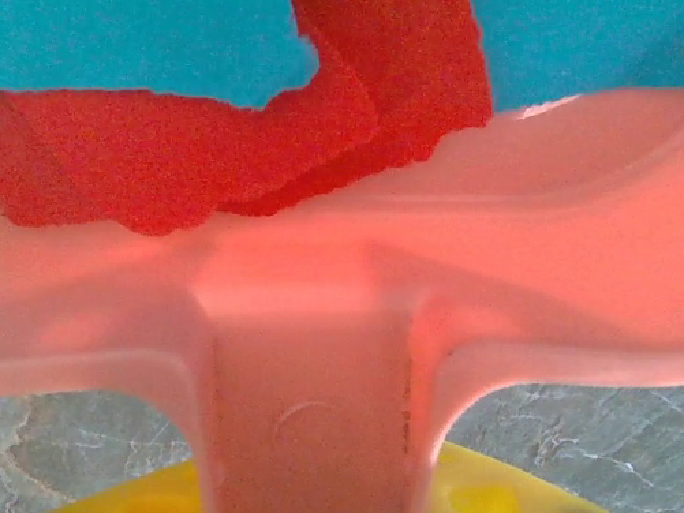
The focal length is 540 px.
**What distance separates the point at x=119, y=150 from the camera? No need to be exact.**
6 centimetres

**Let me know the depth of the dustpan at x=587, y=287. No need to be exact.**
7 centimetres

**Hey, which is nearer the camera, the point at x=639, y=444 or the point at x=96, y=349?**
the point at x=96, y=349

**Could you estimate how far the point at x=201, y=370 is from the camera? No need to be exact.**
6 centimetres

